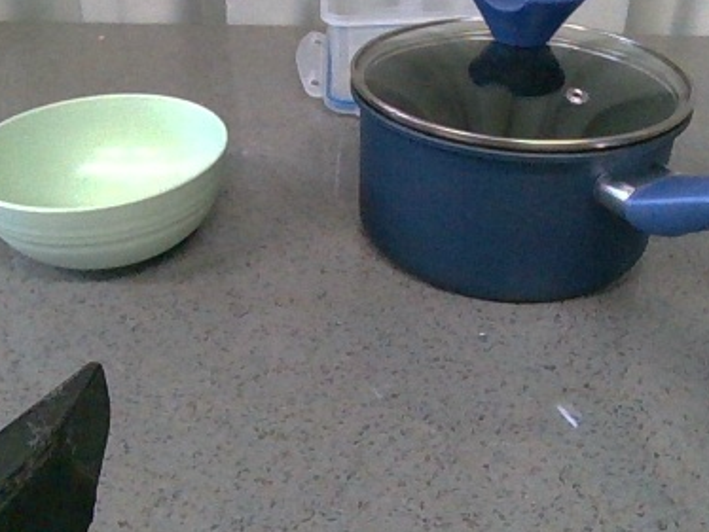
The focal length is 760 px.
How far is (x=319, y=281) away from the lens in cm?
37.9

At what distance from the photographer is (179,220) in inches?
14.42

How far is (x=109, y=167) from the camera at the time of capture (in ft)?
1.434

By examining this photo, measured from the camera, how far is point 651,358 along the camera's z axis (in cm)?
33.4

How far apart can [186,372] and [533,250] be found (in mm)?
162

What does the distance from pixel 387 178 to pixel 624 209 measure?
0.357 feet

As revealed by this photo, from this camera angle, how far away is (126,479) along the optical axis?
0.277 m

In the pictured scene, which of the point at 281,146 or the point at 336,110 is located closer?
the point at 281,146

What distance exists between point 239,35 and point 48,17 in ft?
0.702

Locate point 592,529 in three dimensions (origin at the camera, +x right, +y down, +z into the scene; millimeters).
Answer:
(80, 89, 262)

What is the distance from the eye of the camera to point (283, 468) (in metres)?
0.281

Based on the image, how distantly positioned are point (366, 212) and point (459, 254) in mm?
65

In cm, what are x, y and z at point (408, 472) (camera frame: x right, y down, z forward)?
(2.0, 7.5, 28.1)

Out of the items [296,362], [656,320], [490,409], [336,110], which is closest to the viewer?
[490,409]

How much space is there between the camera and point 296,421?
30.1 cm

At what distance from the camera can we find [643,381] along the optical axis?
32.2 centimetres

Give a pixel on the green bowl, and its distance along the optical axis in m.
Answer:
[95, 178], 0.433 m
